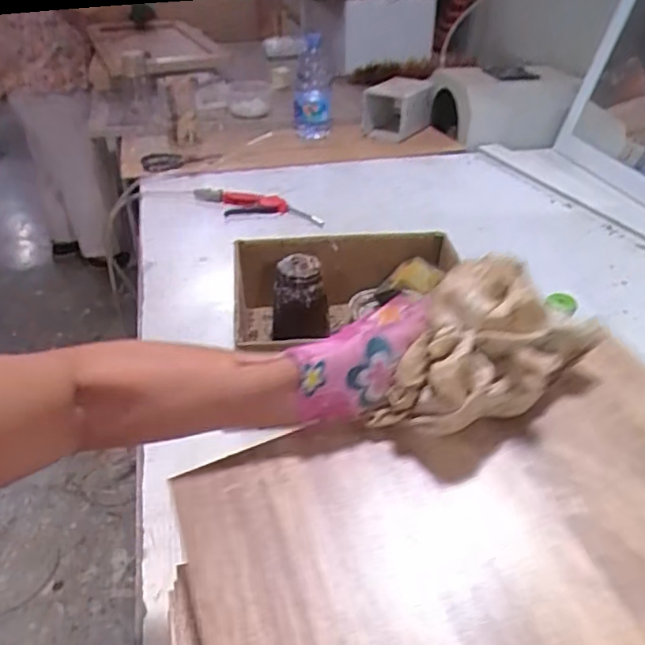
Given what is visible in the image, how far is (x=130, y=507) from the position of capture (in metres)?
1.680

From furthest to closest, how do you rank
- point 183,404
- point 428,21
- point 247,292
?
1. point 428,21
2. point 247,292
3. point 183,404

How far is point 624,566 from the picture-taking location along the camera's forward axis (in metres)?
0.345

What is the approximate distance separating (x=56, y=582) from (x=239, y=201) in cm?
107.5

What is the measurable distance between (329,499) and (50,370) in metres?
0.196

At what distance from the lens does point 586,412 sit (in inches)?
16.54

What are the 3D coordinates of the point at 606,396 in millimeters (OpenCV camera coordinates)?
(200, 52, 427)

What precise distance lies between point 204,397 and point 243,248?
1.657 feet

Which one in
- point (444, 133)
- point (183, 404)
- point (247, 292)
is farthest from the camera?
point (444, 133)

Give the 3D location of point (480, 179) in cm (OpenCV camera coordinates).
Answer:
(34.2, -31.0, 131.6)

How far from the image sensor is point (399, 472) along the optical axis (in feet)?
1.333

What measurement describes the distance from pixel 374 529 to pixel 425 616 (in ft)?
0.193

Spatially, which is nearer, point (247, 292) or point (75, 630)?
point (247, 292)

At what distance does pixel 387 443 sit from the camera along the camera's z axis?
16.61 inches

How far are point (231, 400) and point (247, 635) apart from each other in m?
0.143

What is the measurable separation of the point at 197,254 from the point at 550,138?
97.4 cm

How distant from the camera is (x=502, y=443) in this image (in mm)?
414

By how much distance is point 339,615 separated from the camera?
345 millimetres

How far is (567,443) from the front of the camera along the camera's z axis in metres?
0.406

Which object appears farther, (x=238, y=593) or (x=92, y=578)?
(x=92, y=578)

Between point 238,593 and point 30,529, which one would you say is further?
point 30,529

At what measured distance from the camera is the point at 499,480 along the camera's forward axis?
39.3 cm

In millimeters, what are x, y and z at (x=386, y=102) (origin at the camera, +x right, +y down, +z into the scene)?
(156, -534, 1469)
